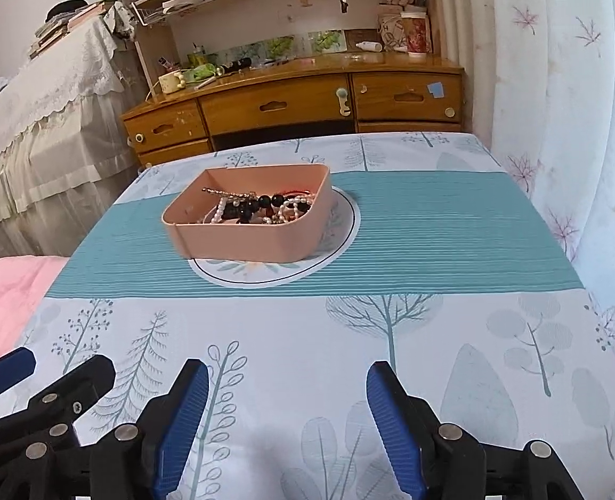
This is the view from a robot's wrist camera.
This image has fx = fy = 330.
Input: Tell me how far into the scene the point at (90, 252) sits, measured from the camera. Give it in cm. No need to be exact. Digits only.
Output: 42
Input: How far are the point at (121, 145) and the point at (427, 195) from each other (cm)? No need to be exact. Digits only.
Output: 126
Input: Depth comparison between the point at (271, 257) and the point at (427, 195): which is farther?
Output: point at (427, 195)
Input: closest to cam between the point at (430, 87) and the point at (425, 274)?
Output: point at (425, 274)
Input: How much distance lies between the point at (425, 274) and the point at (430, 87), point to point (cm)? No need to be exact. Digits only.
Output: 82
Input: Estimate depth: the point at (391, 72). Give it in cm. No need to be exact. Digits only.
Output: 85
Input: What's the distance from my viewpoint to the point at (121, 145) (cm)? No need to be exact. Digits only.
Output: 116
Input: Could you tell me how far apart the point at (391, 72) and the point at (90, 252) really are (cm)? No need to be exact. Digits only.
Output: 90
